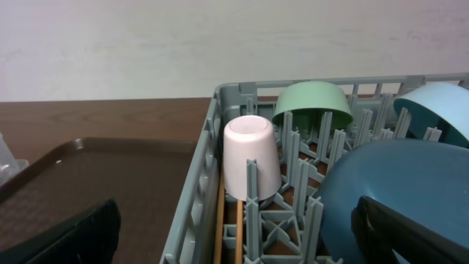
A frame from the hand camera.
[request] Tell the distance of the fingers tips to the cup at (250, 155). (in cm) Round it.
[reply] 16 cm.
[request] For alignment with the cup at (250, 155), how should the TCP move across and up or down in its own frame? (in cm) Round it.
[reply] 2 cm right, 6 cm down.
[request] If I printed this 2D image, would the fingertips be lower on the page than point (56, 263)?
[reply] No.
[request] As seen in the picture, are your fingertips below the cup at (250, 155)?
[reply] Yes.
